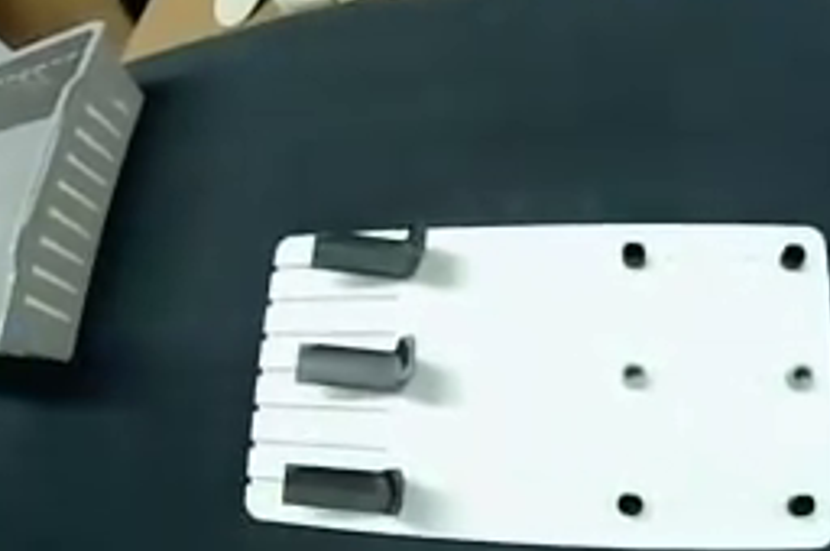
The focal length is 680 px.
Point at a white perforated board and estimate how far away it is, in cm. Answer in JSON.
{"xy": [585, 377], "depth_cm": 32.5}
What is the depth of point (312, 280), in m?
0.370
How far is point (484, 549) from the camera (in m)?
0.324
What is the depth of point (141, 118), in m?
0.452
